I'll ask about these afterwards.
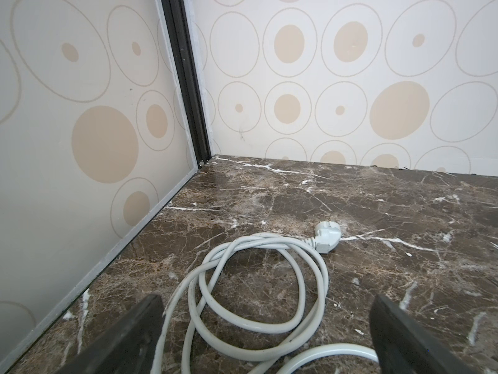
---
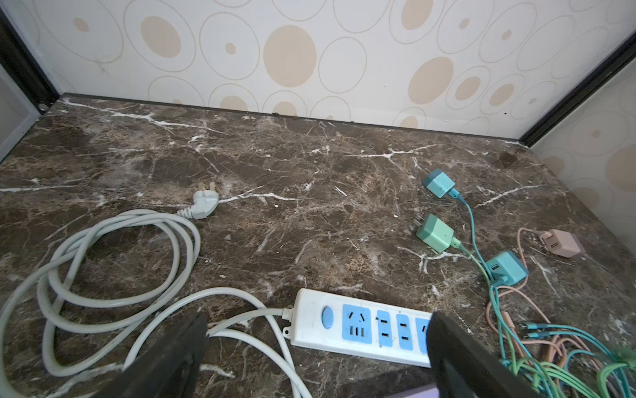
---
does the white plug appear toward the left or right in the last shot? left
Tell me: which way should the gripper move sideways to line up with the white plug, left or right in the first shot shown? right
